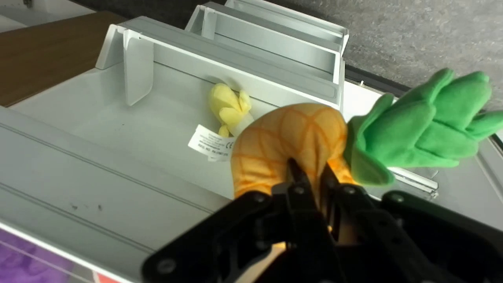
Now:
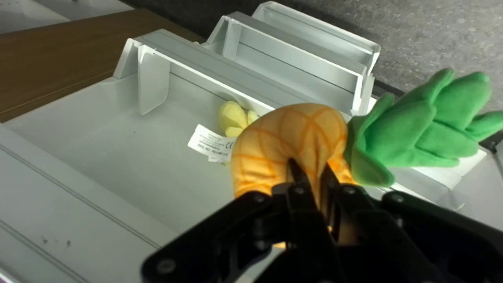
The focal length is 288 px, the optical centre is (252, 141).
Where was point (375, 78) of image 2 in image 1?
[345, 63]
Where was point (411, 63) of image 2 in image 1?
[376, 45]
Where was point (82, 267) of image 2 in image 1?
[120, 227]
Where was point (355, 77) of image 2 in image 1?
[333, 55]
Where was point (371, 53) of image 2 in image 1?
[341, 36]
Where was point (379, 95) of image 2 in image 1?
[350, 78]
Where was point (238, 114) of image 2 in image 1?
[228, 95]
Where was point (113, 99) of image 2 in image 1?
[98, 92]
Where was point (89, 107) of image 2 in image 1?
[74, 100]
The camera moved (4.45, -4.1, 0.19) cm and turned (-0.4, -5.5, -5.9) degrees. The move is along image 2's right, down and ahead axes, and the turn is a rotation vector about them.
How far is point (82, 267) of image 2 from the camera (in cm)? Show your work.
Match in image 1: (120, 227)
Lens distortion: small
With the camera's turn undone = (120, 227) rotated by (0.4, 5.5, 5.9) degrees = (145, 209)
Disparity in x = 145 - 82 = 63 px
Pixels from centre = 145 - 252 = -107 px
Depth = (focal length * move right - pixels from centre * move ahead) / disparity = (288 * 4.45 - (-107) * 0.19) / 63 = (1281.6 - (-20.33)) / 63 = 1301.93 / 63 = 20.7 cm
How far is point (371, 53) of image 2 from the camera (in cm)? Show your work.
Match in image 1: (341, 36)
Lens distortion: small
With the camera's turn undone = (341, 36) rotated by (0.4, 5.5, 5.9) degrees = (384, 41)
Disparity in x = 384 - 371 = 13 px
Pixels from centre = 384 - 252 = 132 px
Depth = (focal length * move right - pixels from centre * move ahead) / disparity = (288 * 4.45 - 132 * 0.19) / 13 = (1281.6 - 25.08) / 13 = 1256.52 / 13 = 96.7 cm
